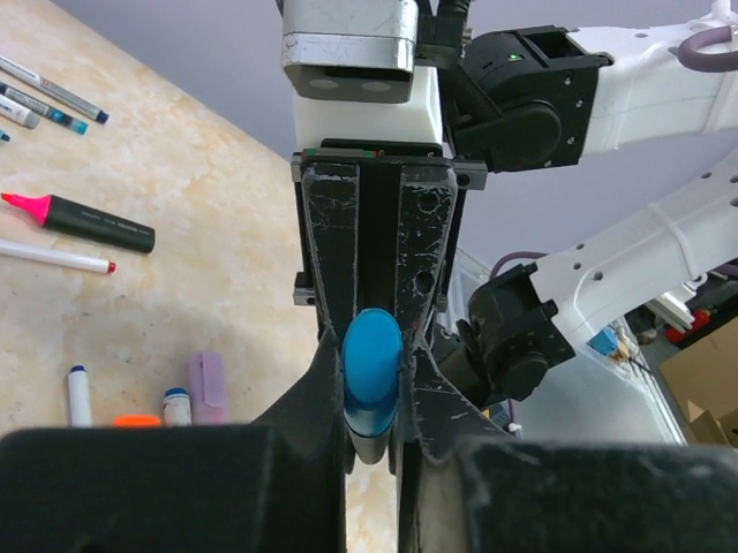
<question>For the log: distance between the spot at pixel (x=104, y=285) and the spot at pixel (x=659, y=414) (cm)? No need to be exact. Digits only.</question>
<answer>86</answer>
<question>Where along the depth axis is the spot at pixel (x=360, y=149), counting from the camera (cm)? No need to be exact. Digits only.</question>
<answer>20</answer>
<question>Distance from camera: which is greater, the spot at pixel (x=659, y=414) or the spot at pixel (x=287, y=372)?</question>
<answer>spot at pixel (x=659, y=414)</answer>
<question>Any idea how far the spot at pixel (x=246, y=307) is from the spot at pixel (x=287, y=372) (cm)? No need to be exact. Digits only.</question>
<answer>7</answer>
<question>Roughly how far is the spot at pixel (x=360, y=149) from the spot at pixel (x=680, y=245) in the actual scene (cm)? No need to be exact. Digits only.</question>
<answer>28</answer>
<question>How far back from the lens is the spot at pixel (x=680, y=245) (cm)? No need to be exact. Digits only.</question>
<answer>36</answer>
